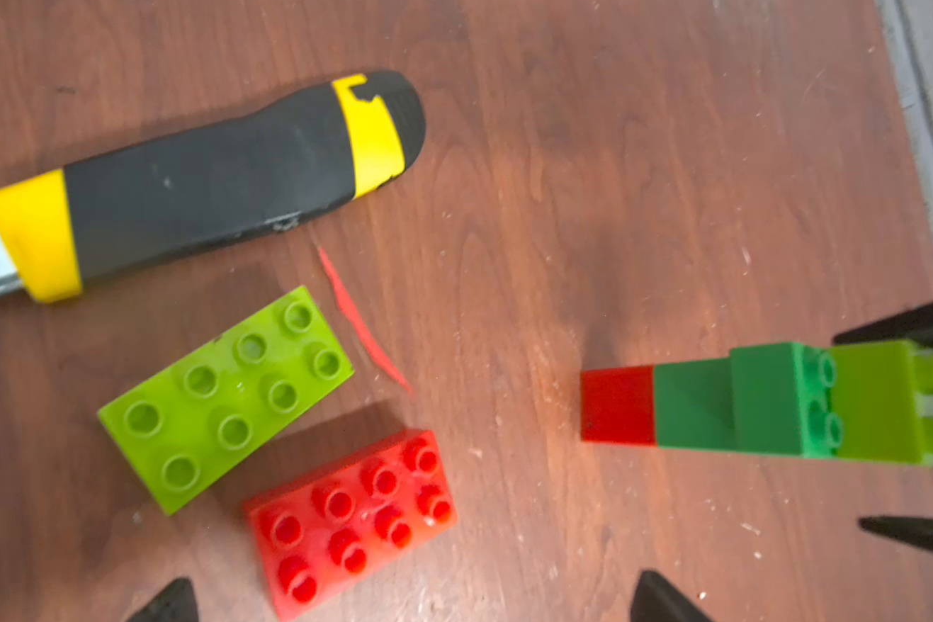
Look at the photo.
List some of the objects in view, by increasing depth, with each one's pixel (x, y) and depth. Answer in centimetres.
lime green toy brick: [186, 426]; 12.9 cm
lime green toy brick: [782, 395]; 14.2 cm
lime green toy brick: [693, 400]; 17.9 cm
red toy brick: [618, 404]; 20.7 cm

